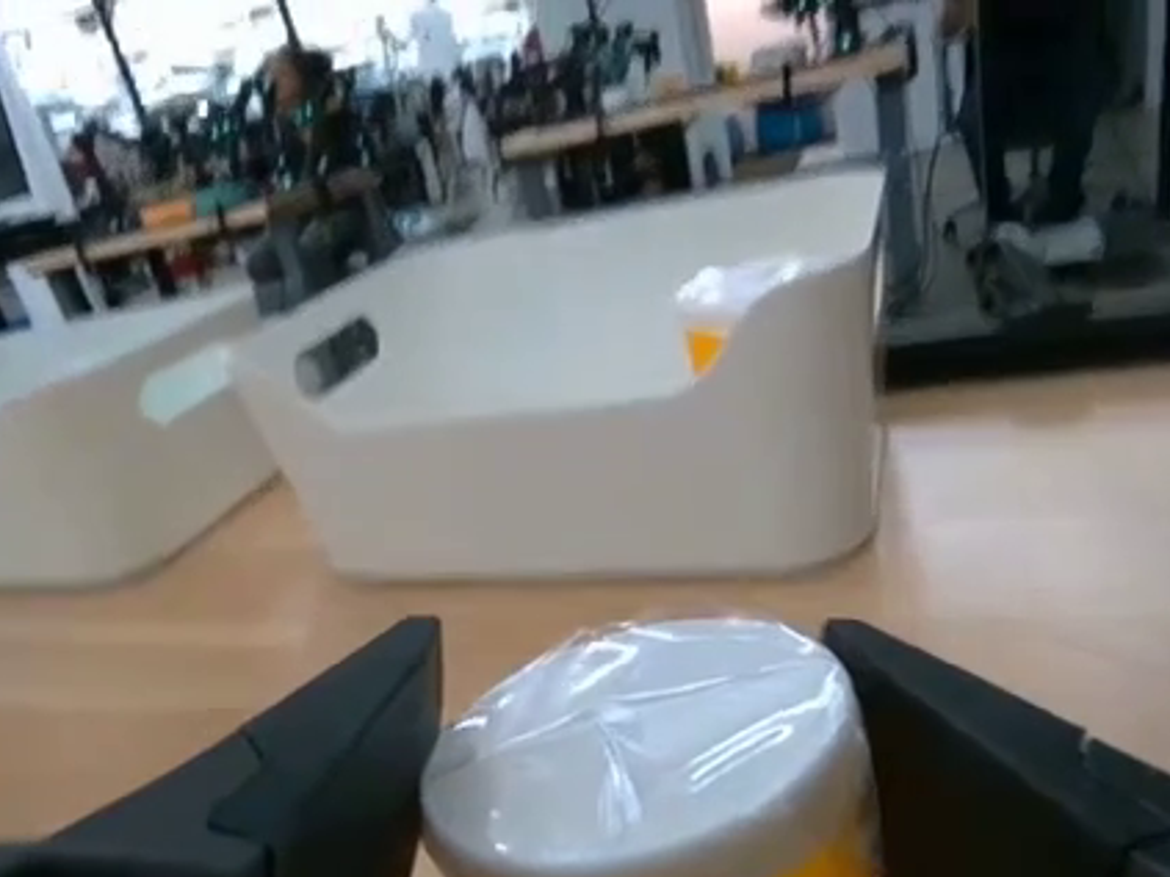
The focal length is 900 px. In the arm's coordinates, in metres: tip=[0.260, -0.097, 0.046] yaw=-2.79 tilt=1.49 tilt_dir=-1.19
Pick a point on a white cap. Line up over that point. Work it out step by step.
White cap: pixel (645, 745)
Going straight down, the gripper lands: below the image
Offset right in the image ≈ 0.000 m
Offset up in the image ≈ -0.023 m (as if seen from straight overhead; perspective puts the point's pixel above the landing spot)
Image right, in the arm's axes = (cos(yaw), sin(yaw)) = (cos(-2.79), sin(-2.79)) = (-0.939, -0.344)
Image up, in the arm's axes = (-sin(yaw), cos(yaw)) = (0.344, -0.939)
Move = offset right × image right + offset up × image up = 0.000 × (-0.939, -0.344) + (-0.023) × (0.344, -0.939) = (-0.008, 0.022) m
New position = tip + move = (0.260, -0.097) + (-0.008, 0.022) = (0.252, -0.075) m
Length of the move = √((-0.008)² + 0.022²) = 0.023 m
Lined up before the move (within 0.02 m)? 0.023 ≥ 0.02, so no
